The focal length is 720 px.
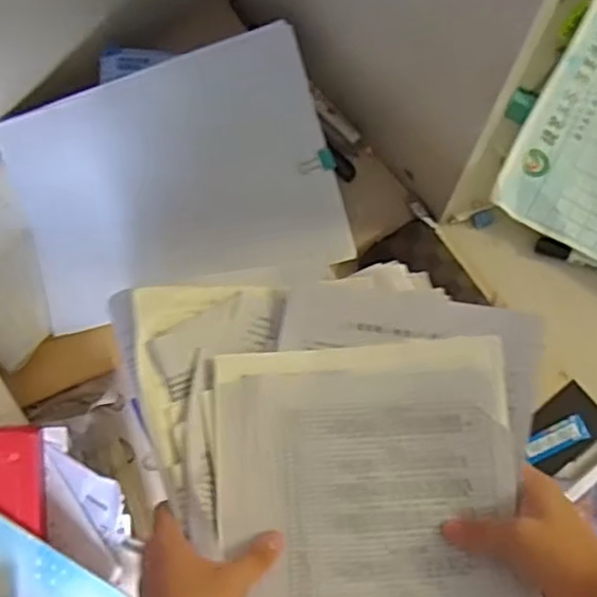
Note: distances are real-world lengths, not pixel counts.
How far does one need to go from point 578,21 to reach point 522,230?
8.28 inches

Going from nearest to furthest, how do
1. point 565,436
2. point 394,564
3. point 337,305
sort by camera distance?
point 394,564 → point 337,305 → point 565,436

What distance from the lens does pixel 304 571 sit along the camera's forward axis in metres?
0.513

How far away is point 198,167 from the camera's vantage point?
0.682 m

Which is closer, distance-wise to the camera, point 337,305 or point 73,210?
point 337,305

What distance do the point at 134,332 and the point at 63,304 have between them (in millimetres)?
188

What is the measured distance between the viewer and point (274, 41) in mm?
645

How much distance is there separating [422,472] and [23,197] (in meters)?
0.452

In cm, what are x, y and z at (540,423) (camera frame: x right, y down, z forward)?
(22.5, 11.7, 65.9)

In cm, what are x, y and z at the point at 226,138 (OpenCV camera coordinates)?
(-6.7, -14.7, 67.5)

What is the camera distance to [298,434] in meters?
0.536

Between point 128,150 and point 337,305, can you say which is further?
point 128,150

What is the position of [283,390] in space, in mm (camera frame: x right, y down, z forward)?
(-11, 70, 539)

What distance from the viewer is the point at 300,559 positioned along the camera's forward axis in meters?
0.516

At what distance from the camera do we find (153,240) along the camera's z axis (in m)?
0.690

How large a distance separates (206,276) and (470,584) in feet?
1.191

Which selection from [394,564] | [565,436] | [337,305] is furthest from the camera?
[565,436]

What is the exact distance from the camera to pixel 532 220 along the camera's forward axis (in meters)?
0.684

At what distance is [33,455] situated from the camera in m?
0.601

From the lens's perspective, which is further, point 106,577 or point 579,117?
point 579,117

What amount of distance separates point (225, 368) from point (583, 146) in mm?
415

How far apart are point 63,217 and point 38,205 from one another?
0.091 ft

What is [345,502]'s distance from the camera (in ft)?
1.733
